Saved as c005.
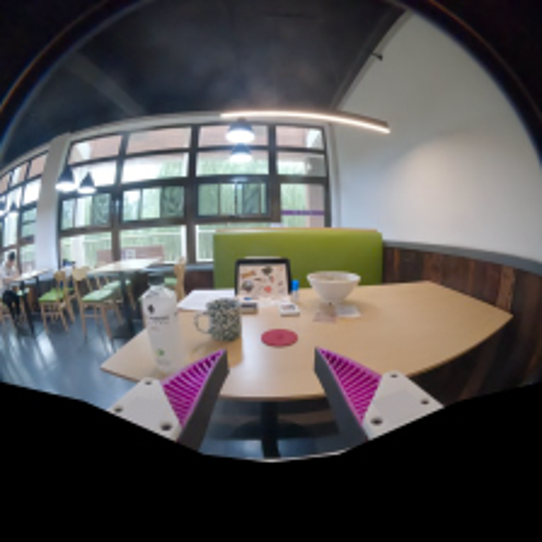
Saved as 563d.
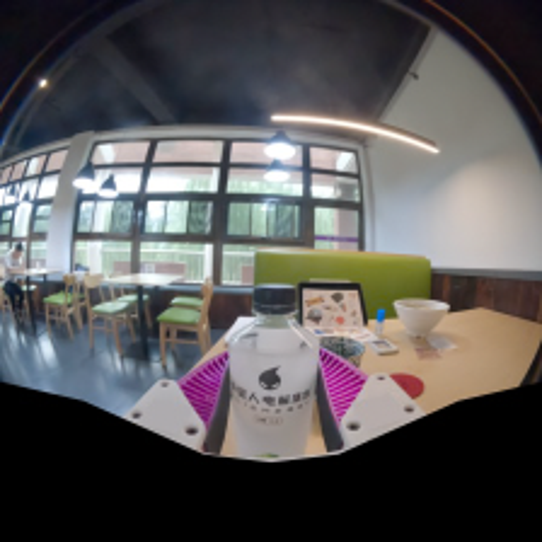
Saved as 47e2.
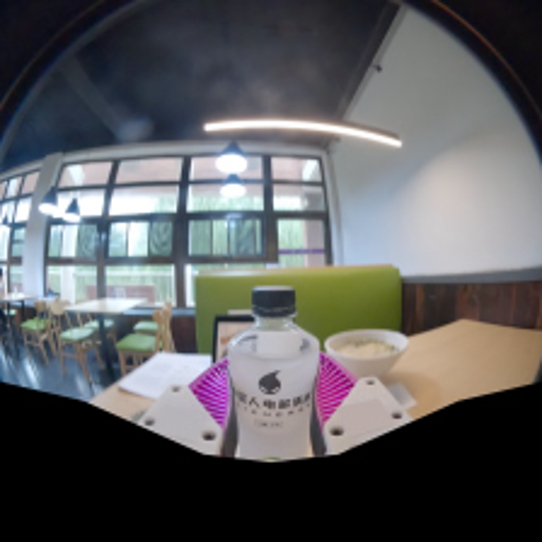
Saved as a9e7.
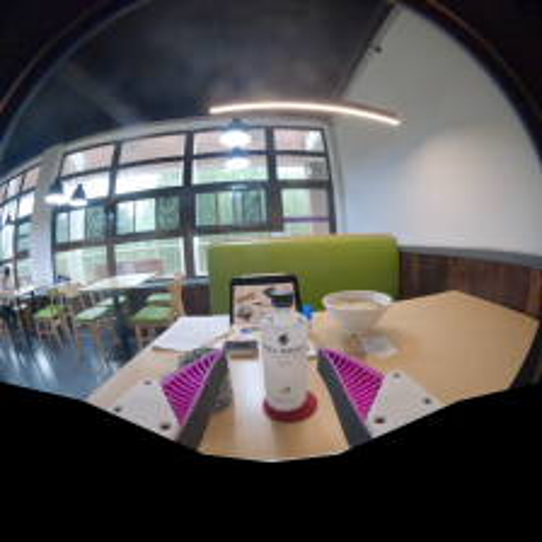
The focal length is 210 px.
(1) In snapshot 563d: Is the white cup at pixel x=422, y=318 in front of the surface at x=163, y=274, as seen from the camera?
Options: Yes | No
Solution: Yes
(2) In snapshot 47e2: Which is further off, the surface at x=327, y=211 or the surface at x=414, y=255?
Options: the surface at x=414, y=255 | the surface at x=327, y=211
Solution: the surface at x=327, y=211
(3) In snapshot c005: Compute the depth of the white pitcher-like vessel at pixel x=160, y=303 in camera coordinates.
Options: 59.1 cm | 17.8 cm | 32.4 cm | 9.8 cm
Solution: 32.4 cm
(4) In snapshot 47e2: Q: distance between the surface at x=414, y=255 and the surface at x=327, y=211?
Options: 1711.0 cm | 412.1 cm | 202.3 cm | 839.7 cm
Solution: 202.3 cm
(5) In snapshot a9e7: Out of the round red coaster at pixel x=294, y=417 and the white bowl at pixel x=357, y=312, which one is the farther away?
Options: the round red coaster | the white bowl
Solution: the white bowl
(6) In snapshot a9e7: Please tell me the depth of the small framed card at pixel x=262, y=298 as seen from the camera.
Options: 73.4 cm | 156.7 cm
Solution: 73.4 cm
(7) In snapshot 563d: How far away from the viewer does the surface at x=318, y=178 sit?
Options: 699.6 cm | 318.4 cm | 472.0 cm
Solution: 318.4 cm
